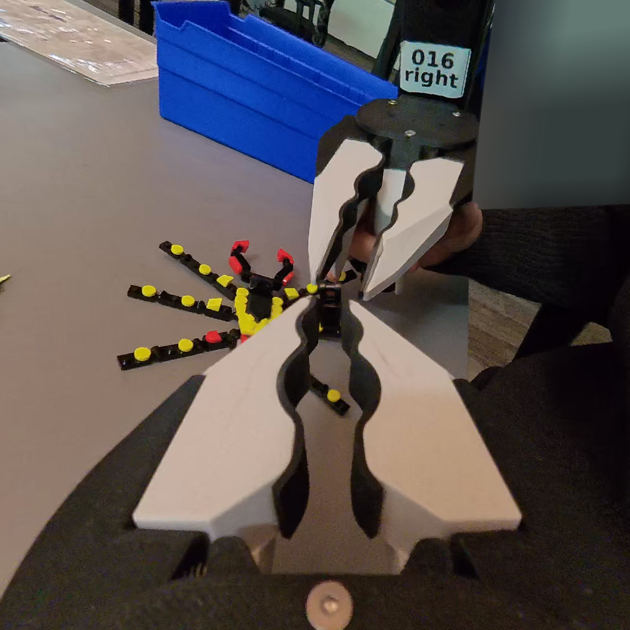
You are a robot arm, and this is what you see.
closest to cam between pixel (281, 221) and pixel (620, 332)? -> pixel (620, 332)
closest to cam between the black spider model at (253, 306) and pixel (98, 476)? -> pixel (98, 476)
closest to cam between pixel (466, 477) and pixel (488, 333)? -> pixel (466, 477)
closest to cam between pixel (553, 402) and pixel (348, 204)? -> pixel (348, 204)
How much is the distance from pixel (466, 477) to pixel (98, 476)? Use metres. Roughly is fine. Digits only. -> 0.07
